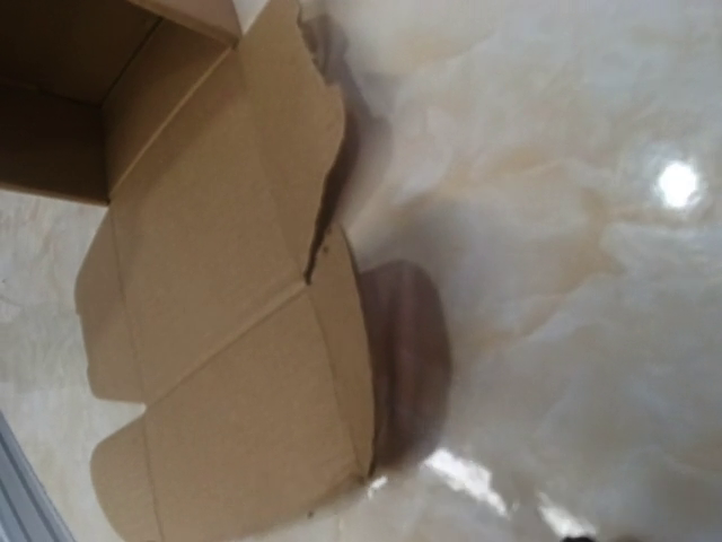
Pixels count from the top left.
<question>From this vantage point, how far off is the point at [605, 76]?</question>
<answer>approximately 11 centimetres</answer>
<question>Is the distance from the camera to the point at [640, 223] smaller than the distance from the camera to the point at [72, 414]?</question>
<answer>yes</answer>
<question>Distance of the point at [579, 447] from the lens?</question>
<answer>approximately 11 centimetres</answer>
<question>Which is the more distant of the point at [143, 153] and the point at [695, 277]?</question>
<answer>the point at [143, 153]</answer>
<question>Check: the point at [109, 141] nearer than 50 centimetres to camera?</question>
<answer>yes</answer>
